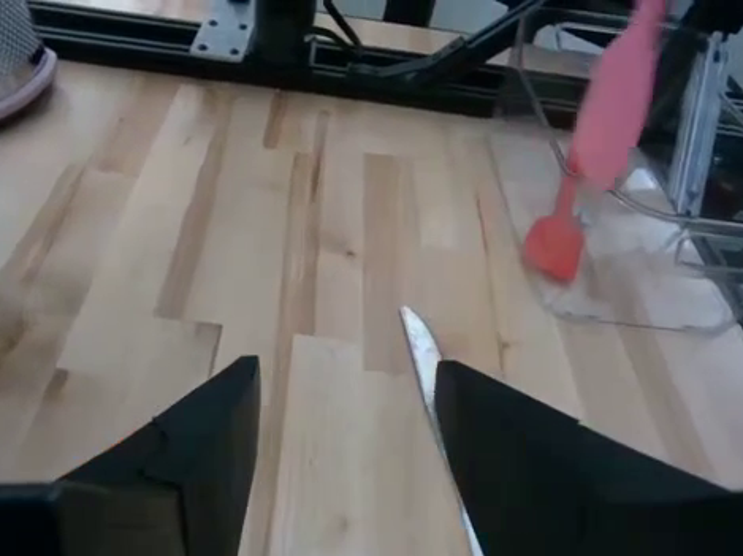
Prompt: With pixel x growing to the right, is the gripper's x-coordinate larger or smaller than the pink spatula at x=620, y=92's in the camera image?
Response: smaller

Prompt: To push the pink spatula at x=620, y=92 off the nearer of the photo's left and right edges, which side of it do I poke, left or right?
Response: left

